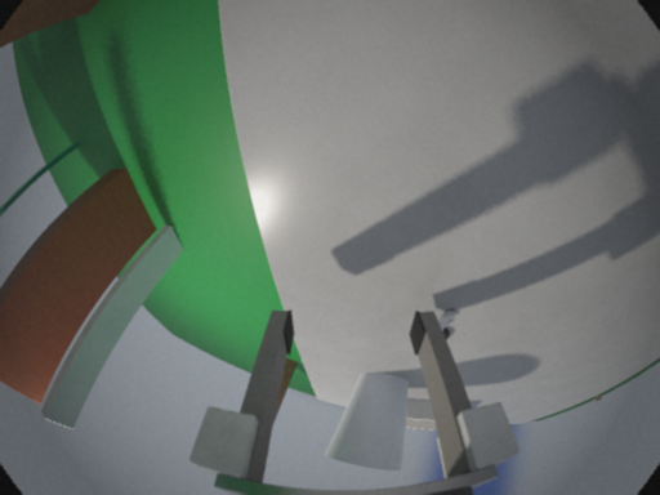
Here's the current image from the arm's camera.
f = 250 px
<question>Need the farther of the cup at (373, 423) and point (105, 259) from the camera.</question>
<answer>Farther: point (105, 259)</answer>
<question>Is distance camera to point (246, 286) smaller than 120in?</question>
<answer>yes</answer>
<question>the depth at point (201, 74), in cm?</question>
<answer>I'd estimate 63.7cm.</answer>
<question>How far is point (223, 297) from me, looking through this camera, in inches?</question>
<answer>Roughly 73.5in.</answer>
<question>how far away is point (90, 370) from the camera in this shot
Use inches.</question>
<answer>About 30.4in from the camera.</answer>
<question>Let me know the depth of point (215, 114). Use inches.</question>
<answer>29.5in, roughly.</answer>
